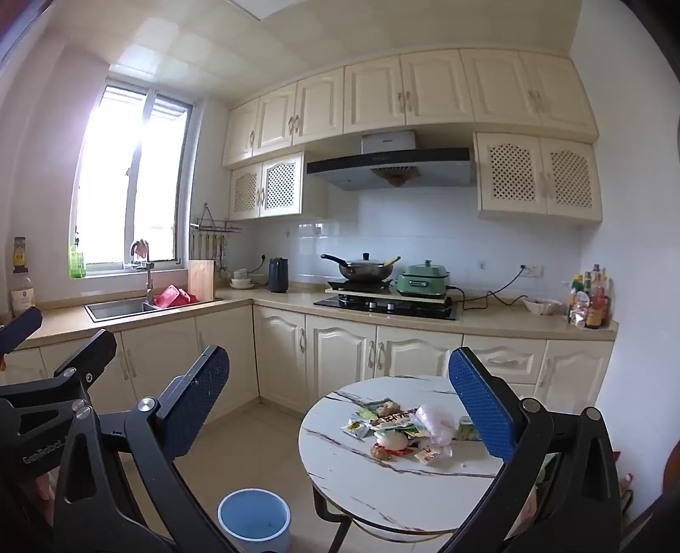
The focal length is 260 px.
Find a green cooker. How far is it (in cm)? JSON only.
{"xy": [421, 281], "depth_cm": 116.8}
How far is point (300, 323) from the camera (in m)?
1.384
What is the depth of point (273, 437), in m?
1.237
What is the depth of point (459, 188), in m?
1.462
